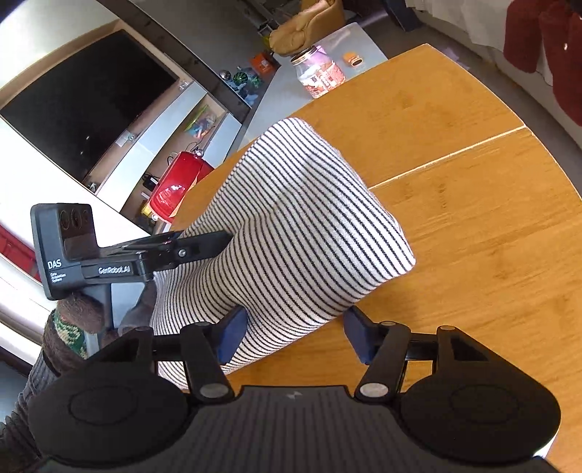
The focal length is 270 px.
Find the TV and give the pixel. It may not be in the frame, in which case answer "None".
(x=84, y=109)
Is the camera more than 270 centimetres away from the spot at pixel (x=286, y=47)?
no
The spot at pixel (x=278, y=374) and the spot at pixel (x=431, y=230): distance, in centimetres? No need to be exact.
14 centimetres
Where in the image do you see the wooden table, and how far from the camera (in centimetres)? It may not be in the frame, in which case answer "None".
(x=473, y=218), 14 centimetres
